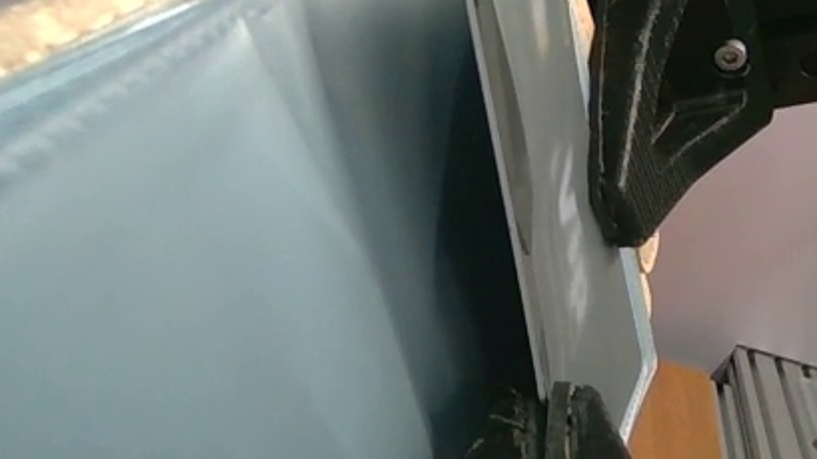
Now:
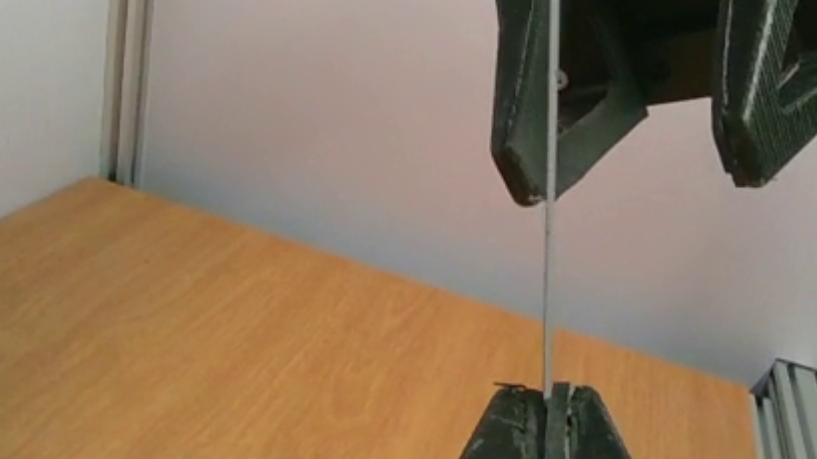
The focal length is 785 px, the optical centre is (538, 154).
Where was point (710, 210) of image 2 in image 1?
hidden
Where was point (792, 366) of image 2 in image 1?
[751, 352]
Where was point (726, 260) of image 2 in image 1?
[688, 246]
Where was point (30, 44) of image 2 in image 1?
out of view
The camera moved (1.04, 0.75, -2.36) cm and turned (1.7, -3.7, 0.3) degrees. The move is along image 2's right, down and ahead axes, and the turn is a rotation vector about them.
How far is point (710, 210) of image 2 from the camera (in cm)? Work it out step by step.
Same point in image 1: hidden, so can't triangulate
Depth by eye ≈ 77.0 cm
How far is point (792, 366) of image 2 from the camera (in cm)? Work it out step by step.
Same point in image 1: (751, 352)
Lens distortion: small
Corrected for the turn = (751, 352) rotated by (-1.7, 3.7, -0.3) degrees = (810, 380)
Parallax in x = 810 − 792 = 18 px
Pixels from centre = 810 − 538 = 272 px
Depth = (focal length × move right − pixels from centre × move ahead) / parallax = (785 × 1.04 − 272 × (-2.36)) / 18 = (816.4 − (-641.92)) / 18 = 1458.32 / 18 = 81.0 cm
